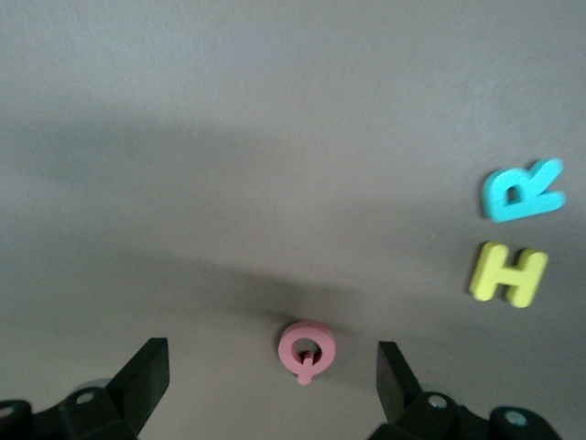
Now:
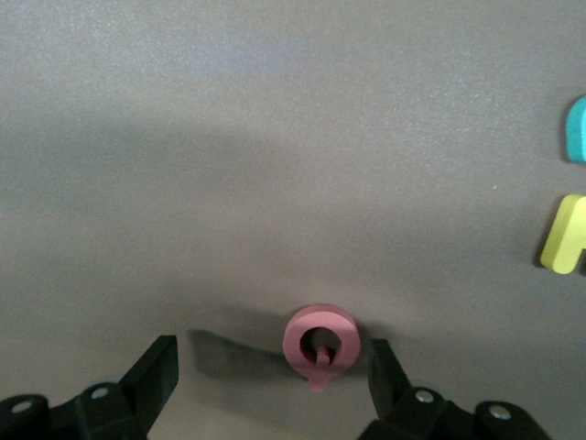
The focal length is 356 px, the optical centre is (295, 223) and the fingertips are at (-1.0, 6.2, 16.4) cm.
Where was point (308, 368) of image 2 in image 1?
[296, 367]
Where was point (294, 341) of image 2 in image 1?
[286, 347]
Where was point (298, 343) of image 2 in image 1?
[289, 348]
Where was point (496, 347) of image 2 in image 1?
[437, 353]
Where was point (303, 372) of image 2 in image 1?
[293, 370]
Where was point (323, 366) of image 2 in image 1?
[308, 366]
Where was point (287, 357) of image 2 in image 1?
[281, 359]
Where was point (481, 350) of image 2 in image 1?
[426, 355]
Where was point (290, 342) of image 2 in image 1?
[283, 347]
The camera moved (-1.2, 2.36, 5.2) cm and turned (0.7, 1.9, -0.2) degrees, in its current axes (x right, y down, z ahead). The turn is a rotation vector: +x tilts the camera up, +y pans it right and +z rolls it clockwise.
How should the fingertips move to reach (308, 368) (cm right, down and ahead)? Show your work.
In image 1: (296, 367)
Lens distortion: small
Without the rotation = (296, 367) rotated by (-0.7, -1.9, 0.2) degrees = (284, 372)
Shift in x = 284 - 308 = -24 px
Pixels from centre = 284 - 295 = -11 px
Depth = (focal length × move right - pixels from centre × move ahead) / shift = (356 × (-1.2) - (-11) × 5.2) / (-24) = (-427.2 - (-57.2)) / (-24) = -370 / (-24) = 15.4 cm
Right of the camera = (x - centre x) × depth / focal length = (308 - 295) × 15.4 / 356 = 0.6 cm
Down from the camera = (y - centre y) × depth / focal length = (368 - 223) × 15.4 / 356 = 6.3 cm
Offset = (right, down, depth) - fingertips = (0.6, 6.3, 15.4) - (-1.0, 6.2, 16.4) = (1.6, 0.1, -1.0) cm
Between the fingers? yes
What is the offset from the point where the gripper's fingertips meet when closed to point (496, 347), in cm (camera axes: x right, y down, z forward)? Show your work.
In image 1: (437, 353)
Lens distortion: small
Without the rotation = (437, 353) rotated by (-0.7, -1.9, 0.2) degrees = (424, 357)
Shift in x = 424 - 496 = -72 px
Pixels from centre = 424 - 295 = 129 px
Depth = (focal length × move right - pixels from centre × move ahead) / shift = (356 × (-1.2) - 129 × 5.2) / (-72) = (-427.2 - 670.8) / (-72) = -1098 / (-72) = 15.2 cm
Right of the camera = (x - centre x) × depth / focal length = (496 - 295) × 15.2 / 356 = 8.6 cm
Down from the camera = (y - centre y) × depth / focal length = (347 - 223) × 15.2 / 356 = 5.3 cm
Offset = (right, down, depth) - fingertips = (8.6, 5.3, 15.2) - (-1.0, 6.2, 16.4) = (9.6, -0.9, -1.2) cm
Between the fingers? no
